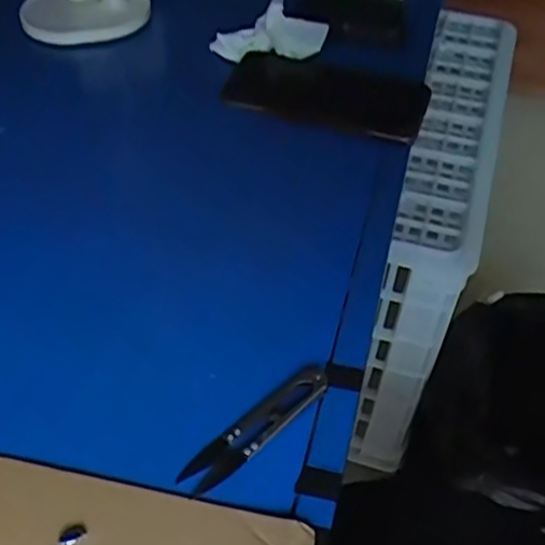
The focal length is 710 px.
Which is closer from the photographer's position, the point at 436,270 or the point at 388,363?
the point at 436,270

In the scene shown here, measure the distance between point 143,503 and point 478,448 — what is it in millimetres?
569

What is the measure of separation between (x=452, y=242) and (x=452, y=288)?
0.042m

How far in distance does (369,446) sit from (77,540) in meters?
0.628

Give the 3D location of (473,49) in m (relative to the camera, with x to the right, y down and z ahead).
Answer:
(0.250, -0.278, 0.904)

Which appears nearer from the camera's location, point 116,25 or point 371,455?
point 116,25

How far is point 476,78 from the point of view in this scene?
0.855 m

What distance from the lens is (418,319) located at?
0.718m

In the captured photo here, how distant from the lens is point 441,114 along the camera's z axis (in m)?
0.803

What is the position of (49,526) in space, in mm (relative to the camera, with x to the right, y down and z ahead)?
(-116, 132, 359)

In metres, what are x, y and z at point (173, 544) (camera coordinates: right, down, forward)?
(-0.050, 0.138, 0.352)

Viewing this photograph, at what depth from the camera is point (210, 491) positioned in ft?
1.242

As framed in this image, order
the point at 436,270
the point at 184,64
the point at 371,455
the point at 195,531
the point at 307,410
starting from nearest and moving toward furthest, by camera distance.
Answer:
the point at 195,531 < the point at 307,410 < the point at 436,270 < the point at 184,64 < the point at 371,455

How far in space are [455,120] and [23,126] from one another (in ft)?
1.510

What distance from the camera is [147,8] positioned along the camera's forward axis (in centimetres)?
69.4

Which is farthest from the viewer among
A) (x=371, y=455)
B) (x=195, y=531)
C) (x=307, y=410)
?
(x=371, y=455)

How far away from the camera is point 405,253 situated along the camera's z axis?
0.667m

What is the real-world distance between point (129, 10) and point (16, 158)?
17.9cm

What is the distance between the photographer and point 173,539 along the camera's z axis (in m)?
0.354

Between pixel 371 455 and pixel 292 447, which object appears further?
pixel 371 455

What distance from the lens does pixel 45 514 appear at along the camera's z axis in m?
0.362

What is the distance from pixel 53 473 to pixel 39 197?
1.213 ft

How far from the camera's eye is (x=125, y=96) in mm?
765
